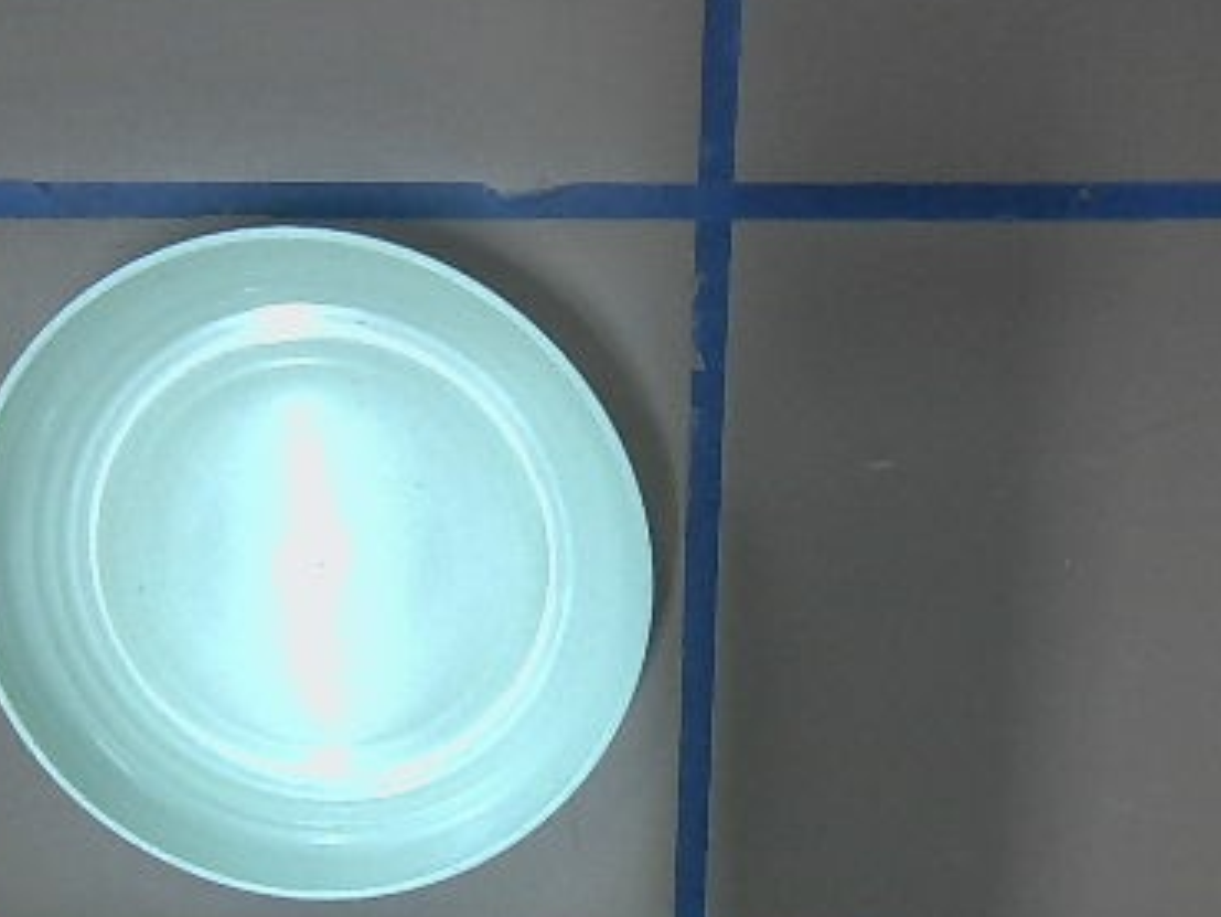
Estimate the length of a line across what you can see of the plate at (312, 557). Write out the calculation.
Real size ≈ 19.5 cm
Edges: (159, 857), (452, 270)
Apparent size = √((452 - 159)² + (857 - 270)²) = 656 px
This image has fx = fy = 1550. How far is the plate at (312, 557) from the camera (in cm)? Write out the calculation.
Depth = focal length × real size / apparent size = 1550 × 19.5 / 656 = 46.1 cm
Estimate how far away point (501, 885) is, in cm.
49.2
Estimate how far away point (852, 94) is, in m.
0.42
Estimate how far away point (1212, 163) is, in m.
0.42
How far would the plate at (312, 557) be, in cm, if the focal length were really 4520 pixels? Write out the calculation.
Depth = focal length × real size / apparent size = 4520 × 19.5 / 656 = 134.4 cm
